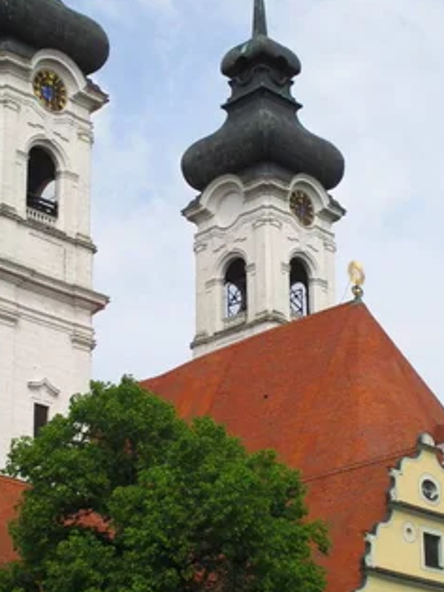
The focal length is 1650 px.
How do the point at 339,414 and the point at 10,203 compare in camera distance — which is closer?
the point at 339,414

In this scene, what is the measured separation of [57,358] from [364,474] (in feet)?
57.3

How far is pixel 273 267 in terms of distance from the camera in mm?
65174

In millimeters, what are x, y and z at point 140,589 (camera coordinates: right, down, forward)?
(-1326, 4763, 26678)

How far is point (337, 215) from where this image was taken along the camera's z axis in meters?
68.7

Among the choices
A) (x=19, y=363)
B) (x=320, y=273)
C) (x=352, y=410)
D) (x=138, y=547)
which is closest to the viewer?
(x=138, y=547)

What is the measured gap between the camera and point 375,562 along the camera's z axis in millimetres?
36527

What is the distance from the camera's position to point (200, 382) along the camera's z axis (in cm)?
4947

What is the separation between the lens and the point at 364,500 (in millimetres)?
38317

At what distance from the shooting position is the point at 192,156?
6944 cm

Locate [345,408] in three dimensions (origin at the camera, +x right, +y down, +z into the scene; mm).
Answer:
(3205, 2938, 43072)

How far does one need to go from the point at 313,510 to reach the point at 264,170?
2902 centimetres

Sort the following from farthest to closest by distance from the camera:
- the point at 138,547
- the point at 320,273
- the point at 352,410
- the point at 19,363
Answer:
the point at 320,273
the point at 19,363
the point at 352,410
the point at 138,547

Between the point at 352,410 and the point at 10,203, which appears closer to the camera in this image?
the point at 352,410

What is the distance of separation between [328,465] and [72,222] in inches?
709

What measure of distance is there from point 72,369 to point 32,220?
5156 mm

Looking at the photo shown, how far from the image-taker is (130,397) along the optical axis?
2987 centimetres

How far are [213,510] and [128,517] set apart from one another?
1490 mm

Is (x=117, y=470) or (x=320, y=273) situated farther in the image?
(x=320, y=273)

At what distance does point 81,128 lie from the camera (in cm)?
5800

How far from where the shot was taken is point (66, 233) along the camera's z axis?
183ft

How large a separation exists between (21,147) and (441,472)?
22483 millimetres

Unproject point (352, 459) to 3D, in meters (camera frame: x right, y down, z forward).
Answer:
(3.25, 4.07, 41.12)
